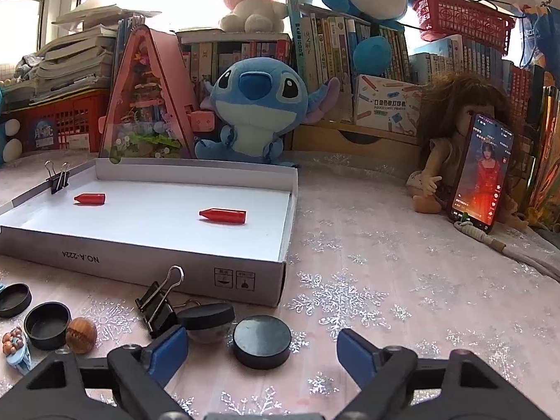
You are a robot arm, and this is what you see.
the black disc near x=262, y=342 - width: 3.1 cm
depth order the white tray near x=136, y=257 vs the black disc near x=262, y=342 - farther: the white tray
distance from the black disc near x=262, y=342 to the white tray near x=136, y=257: 10.3 cm
